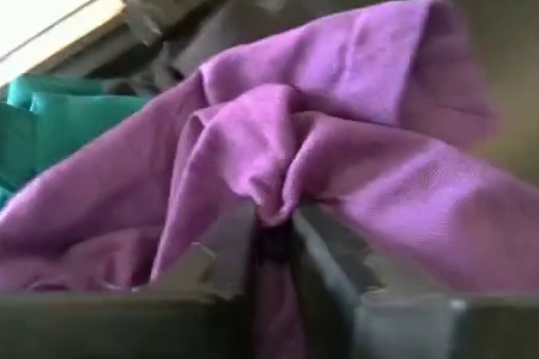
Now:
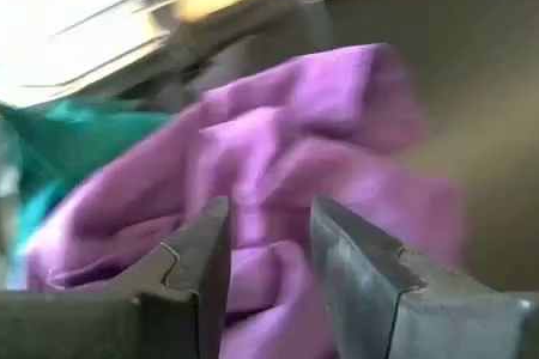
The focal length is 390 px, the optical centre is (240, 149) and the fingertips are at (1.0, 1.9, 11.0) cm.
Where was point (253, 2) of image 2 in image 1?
out of view
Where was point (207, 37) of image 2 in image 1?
[178, 0]
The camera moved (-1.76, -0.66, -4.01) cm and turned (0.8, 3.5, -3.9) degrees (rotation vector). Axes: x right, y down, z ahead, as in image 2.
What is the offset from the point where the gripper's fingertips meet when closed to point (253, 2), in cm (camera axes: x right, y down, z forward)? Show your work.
Same point in image 1: out of view, so can't triangulate
Estimated depth ≈ 23.8 cm
Right of the camera = (x − centre x) × depth ÷ focal length = (253 − 240) × 23.8 ÷ 390 = 0.8 cm
Down from the camera = (y − centre y) × depth ÷ focal length = (2 − 149) × 23.8 ÷ 390 = -9.0 cm
Offset = (right, down, depth) − fingertips = (0.8, -9.0, 23.8) − (1.0, 1.9, 11.0) = (-0.2, -10.9, 12.8) cm
Between the fingers? no
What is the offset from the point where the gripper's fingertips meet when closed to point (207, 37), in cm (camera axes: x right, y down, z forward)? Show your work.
Same point in image 1: (178, 0)
Lens distortion: small
Corrected for the turn = (178, 0) rotated by (-0.8, -3.5, 3.9) degrees = (164, 0)
Shift in x = 164 − 207 = -43 px
Pixels from centre = 164 − 240 = -76 px
Depth = (focal length × move right − pixels from centre × move ahead) ÷ shift = (390 × (-1.76) − (-76) × (-4.01)) ÷ (-43) = (-686.4 − 304.76) ÷ (-43) = -991.16 ÷ (-43) = 23.1 cm
Right of the camera = (x − centre x) × depth ÷ focal length = (207 − 240) × 23.1 ÷ 390 = -2.0 cm
Down from the camera = (y − centre y) × depth ÷ focal length = (37 − 149) × 23.1 ÷ 390 = -6.6 cm
Offset = (right, down, depth) − fingertips = (-2.0, -6.6, 23.1) − (1.0, 1.9, 11.0) = (-3.0, -8.5, 12.1) cm
Between the fingers? no
